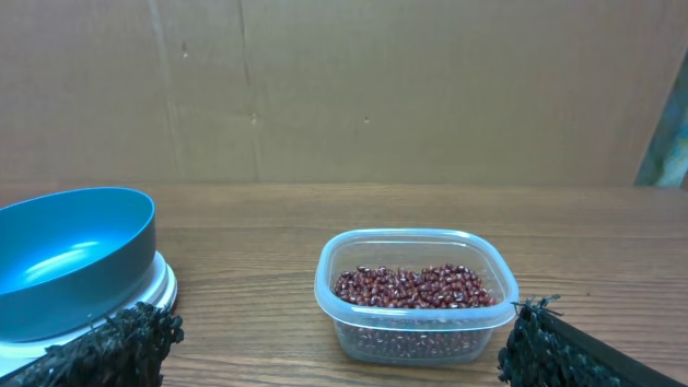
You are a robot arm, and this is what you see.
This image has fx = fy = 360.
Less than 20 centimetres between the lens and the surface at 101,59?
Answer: No.
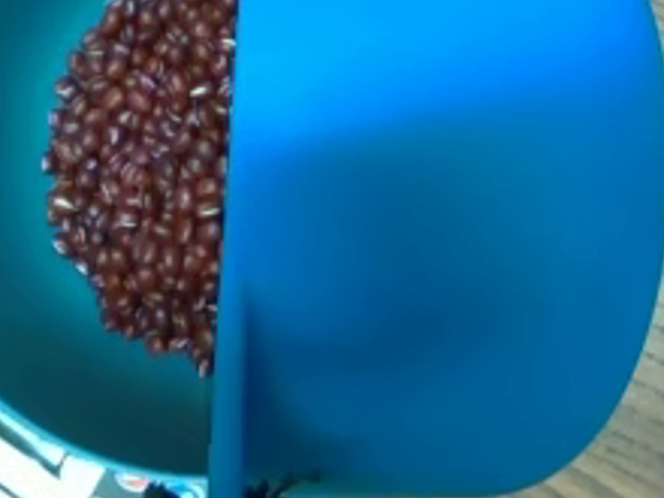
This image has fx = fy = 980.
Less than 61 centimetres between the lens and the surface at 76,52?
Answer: Yes.
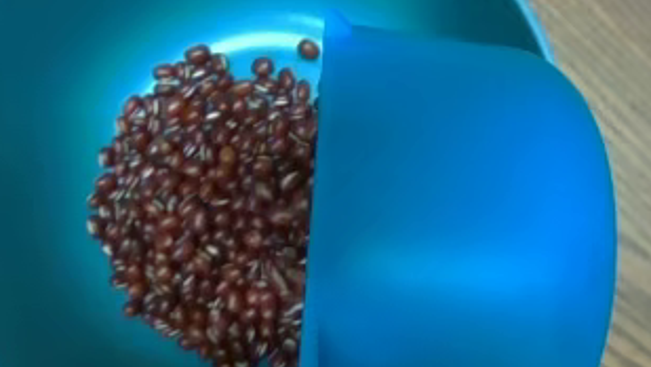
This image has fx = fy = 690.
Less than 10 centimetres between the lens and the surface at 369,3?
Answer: No.
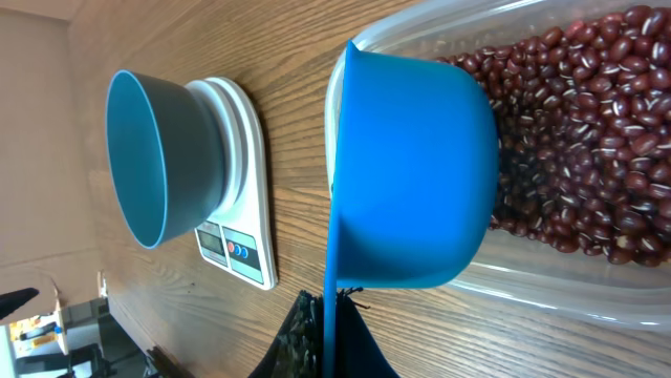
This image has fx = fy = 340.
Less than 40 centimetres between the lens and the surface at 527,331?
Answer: Yes.
